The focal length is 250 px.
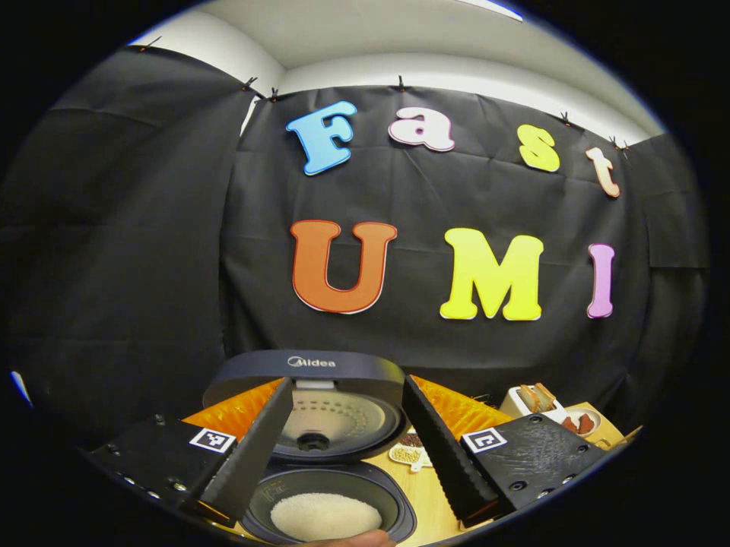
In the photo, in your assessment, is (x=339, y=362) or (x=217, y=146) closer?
(x=339, y=362)

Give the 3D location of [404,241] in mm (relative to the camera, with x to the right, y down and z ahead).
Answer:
(115, -103, 686)

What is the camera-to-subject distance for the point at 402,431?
0.228 meters

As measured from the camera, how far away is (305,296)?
0.701 metres

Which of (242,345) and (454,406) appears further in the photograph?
(242,345)

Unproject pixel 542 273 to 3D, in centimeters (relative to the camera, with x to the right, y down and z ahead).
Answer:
(56.6, -0.3, 62.0)

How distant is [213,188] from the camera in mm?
633

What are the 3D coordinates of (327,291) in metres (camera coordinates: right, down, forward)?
(-0.109, 0.059, 0.697)

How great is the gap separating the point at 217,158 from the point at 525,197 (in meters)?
1.047

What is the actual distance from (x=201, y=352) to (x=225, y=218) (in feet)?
1.682

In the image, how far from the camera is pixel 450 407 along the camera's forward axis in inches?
3.94

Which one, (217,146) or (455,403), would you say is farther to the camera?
(217,146)

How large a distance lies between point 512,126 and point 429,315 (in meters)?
0.868

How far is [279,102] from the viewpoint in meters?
0.758

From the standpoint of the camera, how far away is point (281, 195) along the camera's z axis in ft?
2.394

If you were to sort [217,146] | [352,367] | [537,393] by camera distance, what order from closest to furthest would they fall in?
[352,367] → [537,393] → [217,146]

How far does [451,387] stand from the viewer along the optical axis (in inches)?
24.80

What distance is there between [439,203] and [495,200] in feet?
0.622

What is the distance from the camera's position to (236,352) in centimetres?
72.6

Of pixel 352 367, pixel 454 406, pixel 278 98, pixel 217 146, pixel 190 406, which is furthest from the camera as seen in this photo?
pixel 278 98

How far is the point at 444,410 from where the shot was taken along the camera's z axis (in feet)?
0.321

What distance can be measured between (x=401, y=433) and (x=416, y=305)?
46.8 cm

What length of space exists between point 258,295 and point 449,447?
2.403 feet
